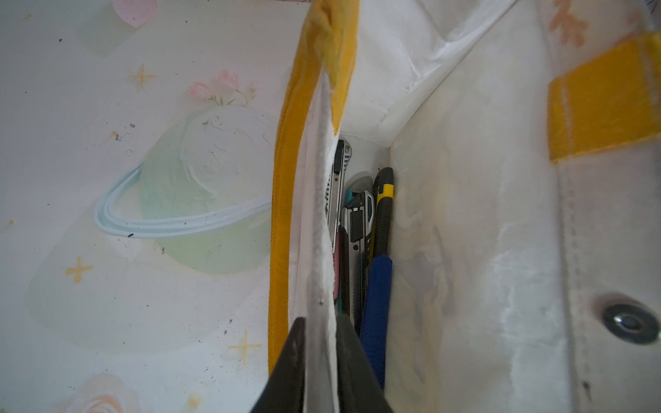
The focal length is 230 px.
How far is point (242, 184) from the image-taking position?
27.6cm

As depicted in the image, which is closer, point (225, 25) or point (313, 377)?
point (313, 377)

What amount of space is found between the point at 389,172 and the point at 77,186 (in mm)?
344

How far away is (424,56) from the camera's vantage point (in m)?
0.160

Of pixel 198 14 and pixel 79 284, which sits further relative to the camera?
pixel 198 14

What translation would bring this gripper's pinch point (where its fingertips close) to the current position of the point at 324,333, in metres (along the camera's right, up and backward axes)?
(0.000, 0.009, 0.018)

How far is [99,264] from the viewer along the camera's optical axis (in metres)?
0.240

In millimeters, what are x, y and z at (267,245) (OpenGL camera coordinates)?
(-65, -49, -267)

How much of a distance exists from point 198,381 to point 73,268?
167mm

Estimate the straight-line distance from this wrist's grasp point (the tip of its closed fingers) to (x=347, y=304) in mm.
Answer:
164

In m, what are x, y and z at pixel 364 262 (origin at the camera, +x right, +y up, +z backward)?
(0.044, -0.064, -0.255)

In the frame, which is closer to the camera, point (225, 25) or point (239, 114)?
point (239, 114)

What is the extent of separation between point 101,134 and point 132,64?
9.1 centimetres

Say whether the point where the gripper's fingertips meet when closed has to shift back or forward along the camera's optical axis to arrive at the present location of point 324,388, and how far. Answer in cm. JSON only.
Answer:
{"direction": "back", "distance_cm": 2.3}

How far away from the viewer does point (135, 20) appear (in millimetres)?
295

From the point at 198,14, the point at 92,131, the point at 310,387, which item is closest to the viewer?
the point at 310,387

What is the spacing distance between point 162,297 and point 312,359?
0.789 ft

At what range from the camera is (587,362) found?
9.5cm

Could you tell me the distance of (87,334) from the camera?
228 millimetres

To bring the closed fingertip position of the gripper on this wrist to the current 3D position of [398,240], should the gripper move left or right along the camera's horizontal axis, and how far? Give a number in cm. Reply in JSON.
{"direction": "right", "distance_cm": 8.0}

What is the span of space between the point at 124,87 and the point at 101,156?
0.084m

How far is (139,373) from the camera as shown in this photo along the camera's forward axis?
0.229 metres

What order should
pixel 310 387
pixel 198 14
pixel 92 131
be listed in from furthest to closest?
pixel 198 14 > pixel 92 131 > pixel 310 387

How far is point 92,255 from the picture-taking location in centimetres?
24.0

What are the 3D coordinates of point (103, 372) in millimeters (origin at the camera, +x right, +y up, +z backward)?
(-213, -157, -225)

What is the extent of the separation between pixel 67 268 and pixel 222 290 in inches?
6.02

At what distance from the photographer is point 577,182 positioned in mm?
107
